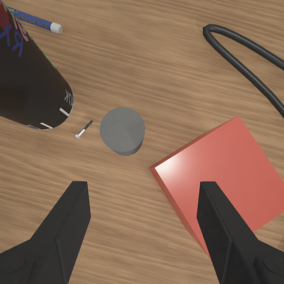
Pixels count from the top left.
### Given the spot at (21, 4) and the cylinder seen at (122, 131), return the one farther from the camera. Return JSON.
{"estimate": "spot at (21, 4)"}

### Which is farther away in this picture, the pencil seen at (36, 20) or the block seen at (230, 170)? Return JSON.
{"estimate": "pencil"}

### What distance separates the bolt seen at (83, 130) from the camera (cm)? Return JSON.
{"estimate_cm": 18.4}

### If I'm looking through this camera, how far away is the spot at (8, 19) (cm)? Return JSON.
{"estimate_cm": 9.0}

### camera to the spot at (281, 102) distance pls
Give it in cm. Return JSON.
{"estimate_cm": 19.8}

